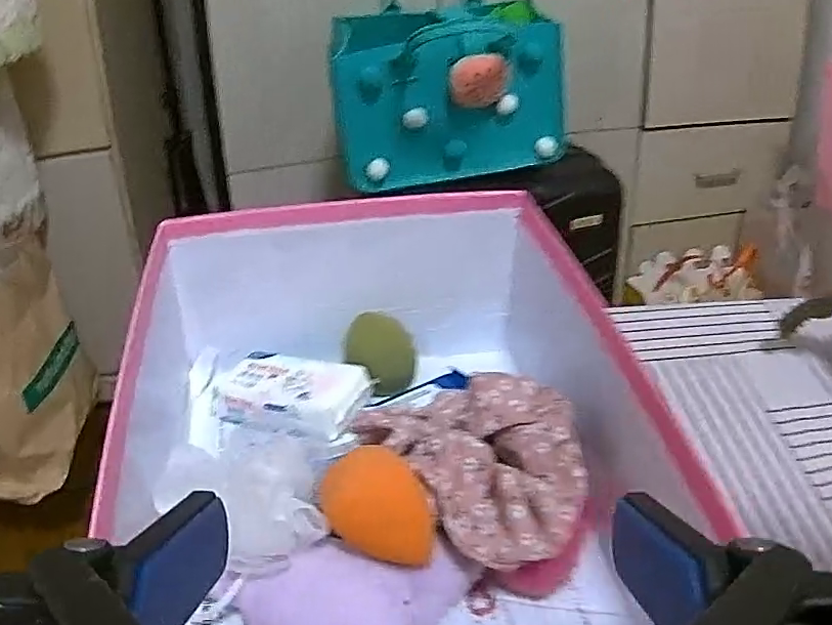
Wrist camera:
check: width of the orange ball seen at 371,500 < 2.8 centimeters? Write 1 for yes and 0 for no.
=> 0
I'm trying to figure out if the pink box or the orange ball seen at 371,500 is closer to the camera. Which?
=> the orange ball
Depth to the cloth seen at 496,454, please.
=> 32.9 centimeters
